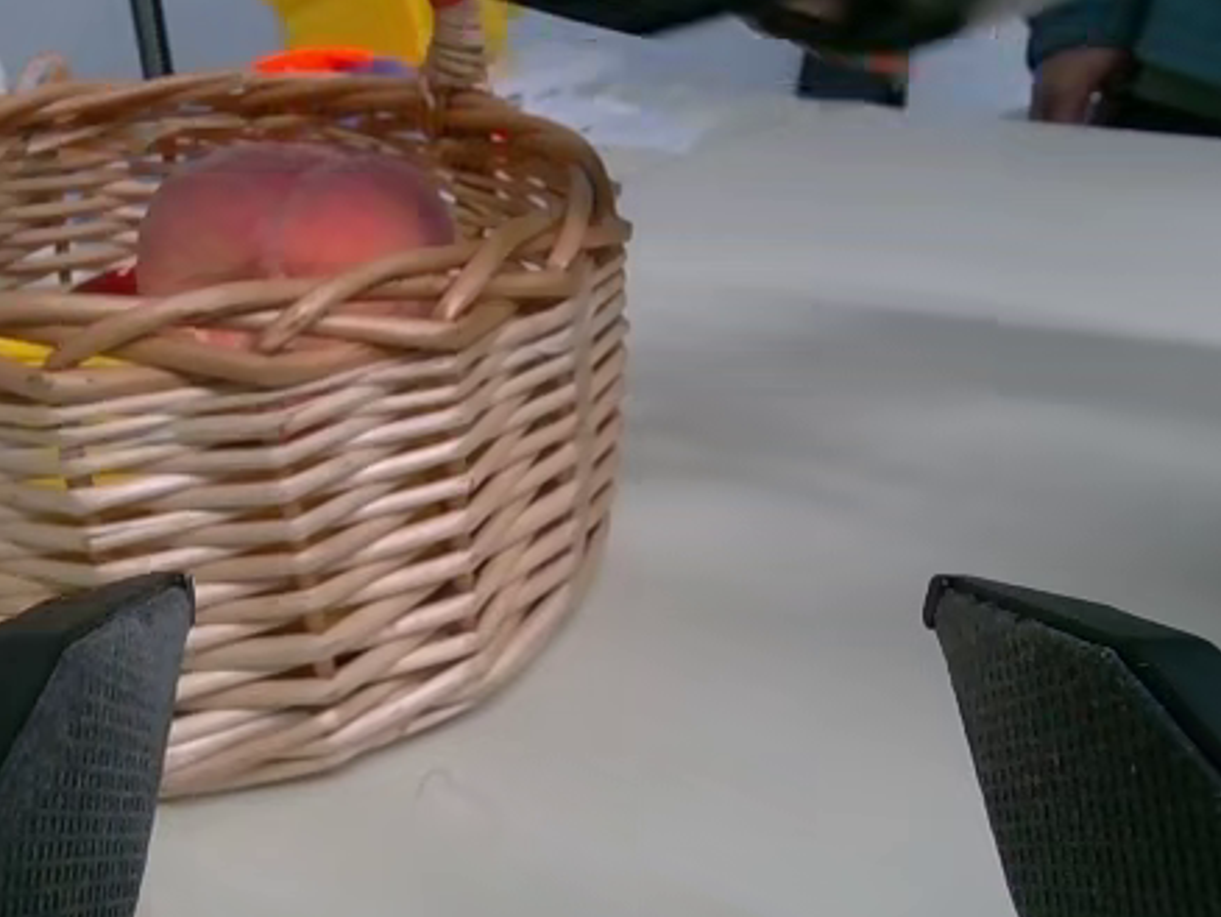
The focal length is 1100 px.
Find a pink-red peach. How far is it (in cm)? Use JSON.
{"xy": [294, 221], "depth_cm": 21.1}
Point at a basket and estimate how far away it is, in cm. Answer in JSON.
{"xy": [305, 508], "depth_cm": 18.7}
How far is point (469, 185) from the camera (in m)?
0.30
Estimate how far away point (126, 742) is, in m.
0.09
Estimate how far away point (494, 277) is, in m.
0.19
